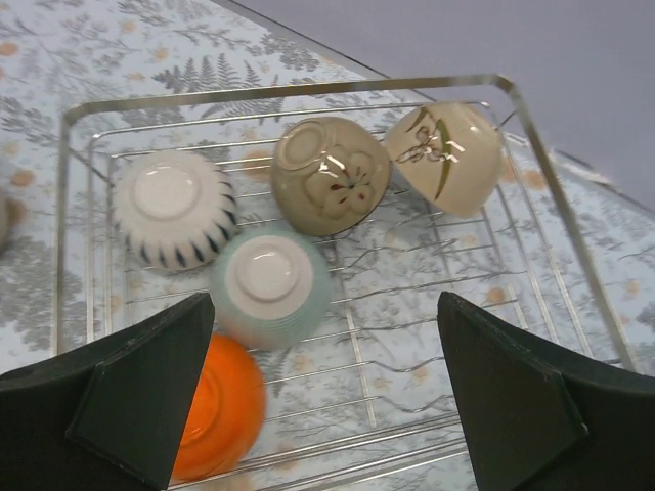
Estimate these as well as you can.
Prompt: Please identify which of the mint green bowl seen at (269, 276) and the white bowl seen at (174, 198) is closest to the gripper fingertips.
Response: The mint green bowl.

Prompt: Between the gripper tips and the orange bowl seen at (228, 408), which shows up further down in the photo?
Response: The orange bowl seen at (228, 408).

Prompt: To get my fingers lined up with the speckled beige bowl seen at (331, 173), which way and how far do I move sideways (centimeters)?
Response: Right: 0.3 centimetres.

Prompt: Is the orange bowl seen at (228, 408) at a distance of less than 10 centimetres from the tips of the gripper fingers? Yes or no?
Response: No.

